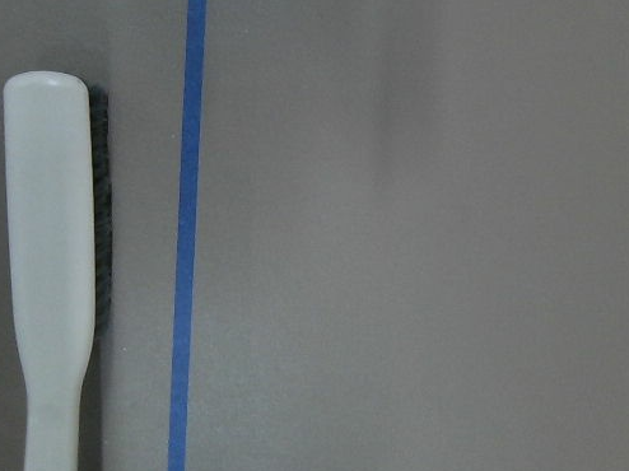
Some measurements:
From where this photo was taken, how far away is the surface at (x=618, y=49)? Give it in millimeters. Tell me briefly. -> Depth: 348mm.
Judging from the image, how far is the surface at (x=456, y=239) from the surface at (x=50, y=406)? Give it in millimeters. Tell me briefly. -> 239mm or so.
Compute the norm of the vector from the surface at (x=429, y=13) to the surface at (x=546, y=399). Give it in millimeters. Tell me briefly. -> My estimate is 242mm.
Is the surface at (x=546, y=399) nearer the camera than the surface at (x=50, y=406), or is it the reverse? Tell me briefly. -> The closer one is the surface at (x=50, y=406).
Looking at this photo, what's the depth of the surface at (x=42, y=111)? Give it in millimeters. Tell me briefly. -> It's about 274mm away.
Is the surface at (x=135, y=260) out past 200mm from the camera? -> Yes
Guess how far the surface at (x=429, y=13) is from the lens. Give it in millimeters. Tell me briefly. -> About 331mm.
